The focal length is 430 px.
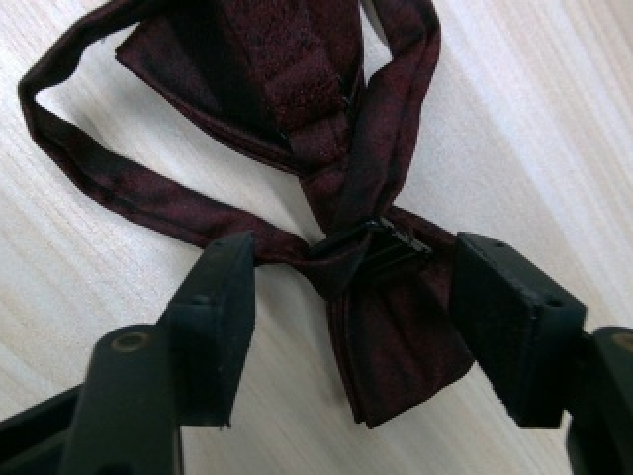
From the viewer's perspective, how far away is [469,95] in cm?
12.3

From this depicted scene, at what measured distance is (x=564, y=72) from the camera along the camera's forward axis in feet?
0.413

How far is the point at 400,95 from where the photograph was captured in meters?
0.097

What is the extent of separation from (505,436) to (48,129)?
0.159 m

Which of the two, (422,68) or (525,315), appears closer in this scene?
(525,315)

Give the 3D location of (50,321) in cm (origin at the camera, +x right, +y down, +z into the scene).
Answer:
(-7.0, 2.2, 11.2)

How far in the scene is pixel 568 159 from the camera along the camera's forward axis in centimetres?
12.9

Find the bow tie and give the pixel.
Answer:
[313, 149]

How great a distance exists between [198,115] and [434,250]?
66 millimetres

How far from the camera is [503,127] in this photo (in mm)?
125

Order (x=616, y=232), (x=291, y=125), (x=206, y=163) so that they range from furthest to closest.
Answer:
1. (x=616, y=232)
2. (x=206, y=163)
3. (x=291, y=125)

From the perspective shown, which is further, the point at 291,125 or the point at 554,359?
the point at 291,125

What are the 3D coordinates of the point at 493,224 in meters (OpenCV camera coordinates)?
(0.053, -0.004, 0.128)

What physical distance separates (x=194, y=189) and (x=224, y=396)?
0.201 feet

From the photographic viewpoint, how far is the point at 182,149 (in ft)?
0.370

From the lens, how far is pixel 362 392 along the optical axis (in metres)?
0.105

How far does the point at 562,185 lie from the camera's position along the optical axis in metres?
0.130

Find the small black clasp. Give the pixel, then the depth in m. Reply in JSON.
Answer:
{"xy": [382, 246], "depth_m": 0.093}

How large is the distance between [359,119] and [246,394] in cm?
8.1
